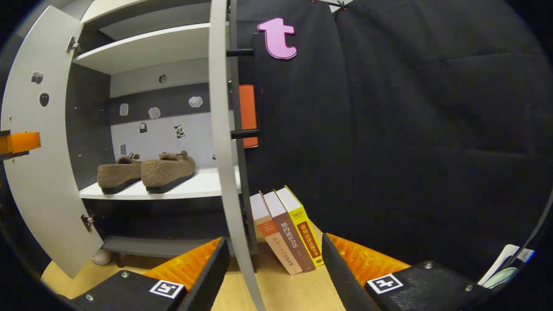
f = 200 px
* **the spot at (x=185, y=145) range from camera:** 74.7 cm
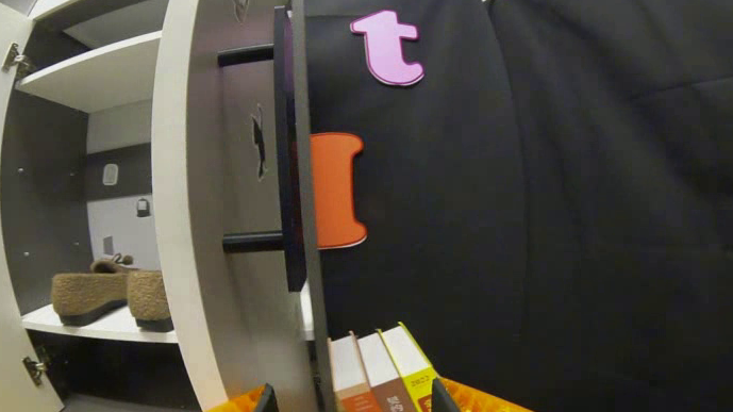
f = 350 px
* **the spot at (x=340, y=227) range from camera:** 92.6 cm
